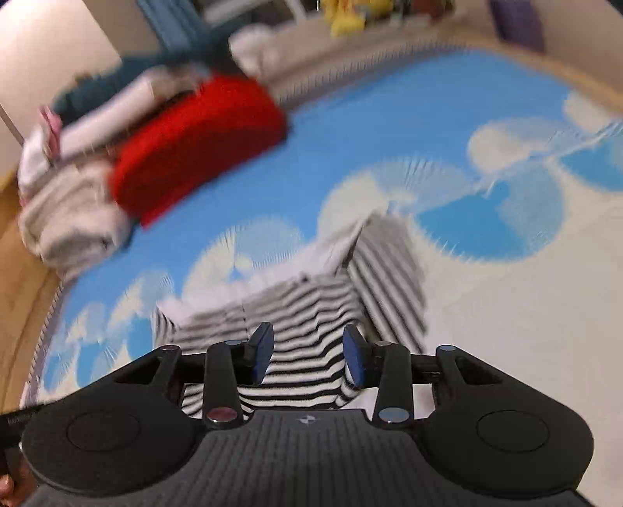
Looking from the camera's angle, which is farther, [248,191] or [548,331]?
[248,191]

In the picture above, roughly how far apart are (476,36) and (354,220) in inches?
45.37

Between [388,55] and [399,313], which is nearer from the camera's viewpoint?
[399,313]

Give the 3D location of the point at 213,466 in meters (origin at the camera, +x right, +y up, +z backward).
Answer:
(-0.017, -0.037, -0.041)

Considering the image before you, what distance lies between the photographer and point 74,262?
0.894m

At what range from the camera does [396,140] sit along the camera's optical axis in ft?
1.881

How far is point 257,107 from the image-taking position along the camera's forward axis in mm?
718

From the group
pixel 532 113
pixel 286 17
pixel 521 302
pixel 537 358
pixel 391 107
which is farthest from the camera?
pixel 286 17

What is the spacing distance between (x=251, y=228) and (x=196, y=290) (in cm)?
17.0

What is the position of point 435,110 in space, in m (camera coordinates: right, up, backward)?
(0.307, 0.368, -0.595)

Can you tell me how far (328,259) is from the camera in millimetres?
406

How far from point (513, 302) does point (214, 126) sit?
758 millimetres

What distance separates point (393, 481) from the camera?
38 mm

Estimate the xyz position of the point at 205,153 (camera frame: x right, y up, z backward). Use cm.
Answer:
(-29.3, 30.5, -74.6)

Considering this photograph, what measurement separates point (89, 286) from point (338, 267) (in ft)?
3.124

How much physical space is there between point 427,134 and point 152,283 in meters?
0.715

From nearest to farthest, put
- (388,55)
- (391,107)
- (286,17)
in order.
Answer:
(391,107) → (388,55) → (286,17)

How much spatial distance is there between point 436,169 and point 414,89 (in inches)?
16.46

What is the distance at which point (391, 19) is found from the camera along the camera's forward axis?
3.040 feet

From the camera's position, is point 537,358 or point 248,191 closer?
point 537,358

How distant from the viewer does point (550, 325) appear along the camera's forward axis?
0.784 ft

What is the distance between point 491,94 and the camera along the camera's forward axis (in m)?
0.548

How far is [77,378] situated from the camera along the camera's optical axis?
0.543m
